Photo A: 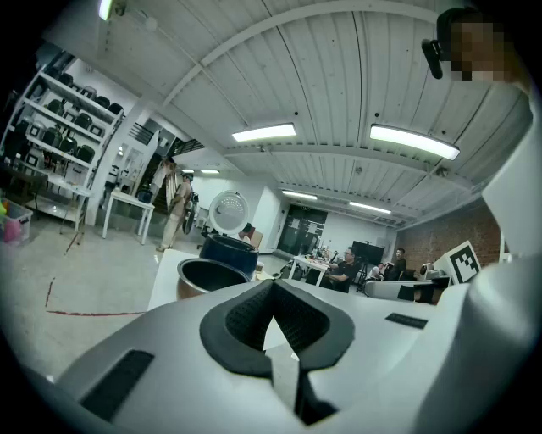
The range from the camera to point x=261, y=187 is 408 centimeters.
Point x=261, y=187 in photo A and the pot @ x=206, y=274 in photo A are 385 centimeters apart.
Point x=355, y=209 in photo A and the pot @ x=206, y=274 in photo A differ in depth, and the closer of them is the pot @ x=206, y=274 in photo A.
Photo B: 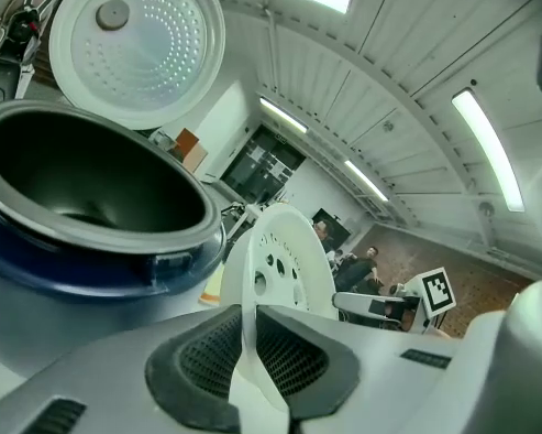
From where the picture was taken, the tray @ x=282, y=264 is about 20 centimeters away.
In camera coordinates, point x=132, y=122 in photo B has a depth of 19 centimeters.
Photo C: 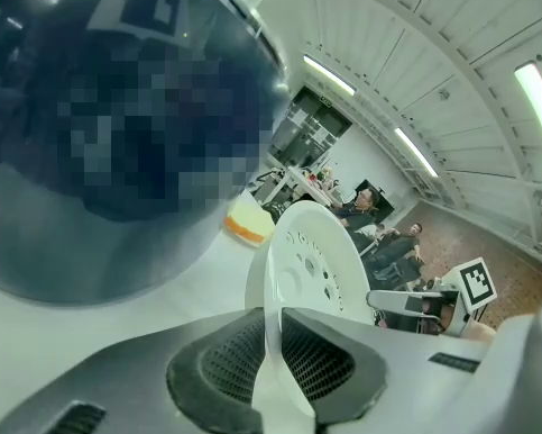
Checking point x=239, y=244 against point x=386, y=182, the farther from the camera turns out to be point x=386, y=182.
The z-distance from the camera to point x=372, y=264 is 261 centimeters.
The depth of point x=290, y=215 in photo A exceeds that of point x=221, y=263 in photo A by 483 centimeters.
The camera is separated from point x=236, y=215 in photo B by 201 centimeters.
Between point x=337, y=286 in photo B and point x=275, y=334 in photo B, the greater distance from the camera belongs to point x=337, y=286 in photo B.
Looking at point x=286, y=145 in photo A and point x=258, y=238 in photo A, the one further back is point x=258, y=238 in photo A.
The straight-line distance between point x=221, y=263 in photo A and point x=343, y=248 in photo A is 499 centimeters.
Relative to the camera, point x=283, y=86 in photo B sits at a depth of 287 centimeters.
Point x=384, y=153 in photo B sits 264 centimeters from the camera.
